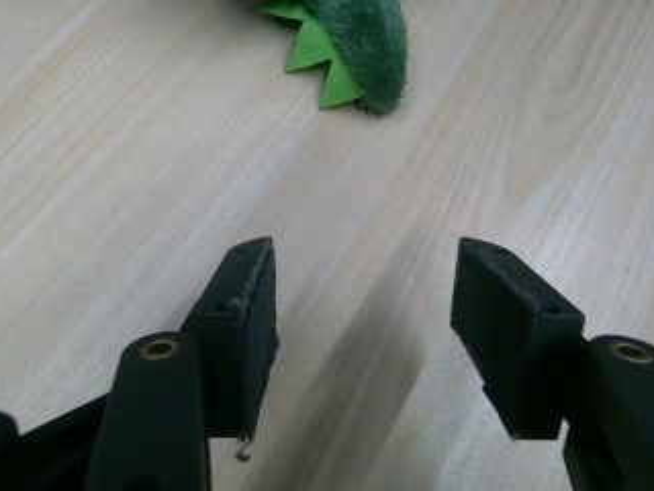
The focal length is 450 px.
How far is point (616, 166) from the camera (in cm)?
15.2
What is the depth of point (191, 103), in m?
0.145
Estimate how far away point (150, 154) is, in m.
0.137
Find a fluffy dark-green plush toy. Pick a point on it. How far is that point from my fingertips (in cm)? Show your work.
Where the fingertips would meet: at (364, 275), depth: about 11.4 cm
Fluffy dark-green plush toy: at (352, 29), depth: about 13.7 cm
Forward = object depth - fingertip depth = 13.7 - 11.4 = 2.3 cm
Right of the fingertips: about -0.2 cm
Down from the fingertips: about -7.4 cm
Distance = sqrt(forward^2 + right^2 + down^2) = sqrt(2.3^2 + (-0.2)^2 + (-7.4)^2) = 7.8 cm
